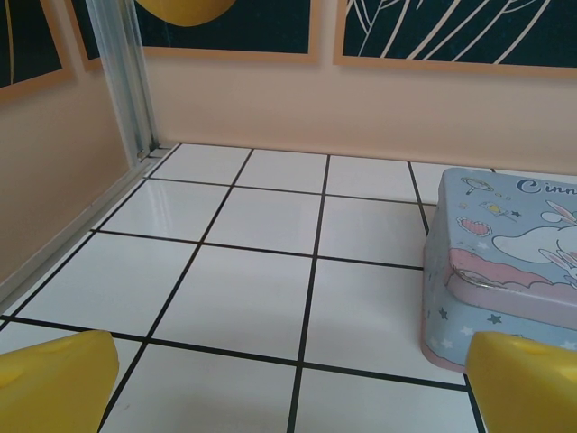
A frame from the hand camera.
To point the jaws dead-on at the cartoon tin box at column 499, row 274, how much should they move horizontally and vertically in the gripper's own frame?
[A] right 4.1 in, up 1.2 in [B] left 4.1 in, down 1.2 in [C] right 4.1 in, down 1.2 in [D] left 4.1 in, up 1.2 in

[C]

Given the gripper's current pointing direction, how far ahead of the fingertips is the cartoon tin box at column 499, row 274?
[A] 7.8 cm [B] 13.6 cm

[A]

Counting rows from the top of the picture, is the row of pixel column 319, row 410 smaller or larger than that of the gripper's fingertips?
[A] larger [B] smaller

[A]

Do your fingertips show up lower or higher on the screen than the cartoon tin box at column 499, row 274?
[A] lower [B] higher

[A]

